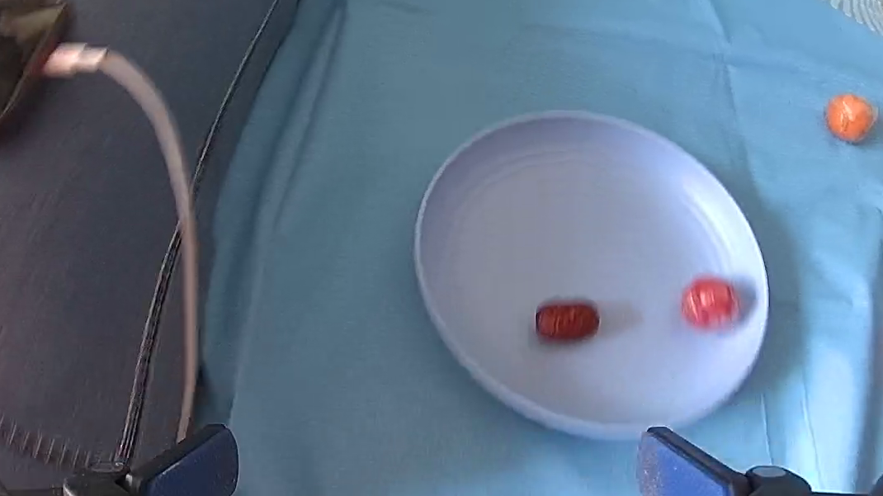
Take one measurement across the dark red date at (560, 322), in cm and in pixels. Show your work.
Actual size ≈ 3.3 cm
Endpoints: (535, 324), (599, 320)
Size in the image = √((599 - 535)² + (324 - 320)²) = 64 px
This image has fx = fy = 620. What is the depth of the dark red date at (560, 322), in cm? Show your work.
Distance = focal length × actual size / size in the image = 620 × 3.3 / 64 = 32.0 cm
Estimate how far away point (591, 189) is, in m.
0.347
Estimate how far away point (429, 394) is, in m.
0.287
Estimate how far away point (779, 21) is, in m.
0.459
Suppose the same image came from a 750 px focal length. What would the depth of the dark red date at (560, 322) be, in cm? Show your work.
Distance = focal length × actual size / size in the image = 750 × 3.3 / 64 = 38.7 cm
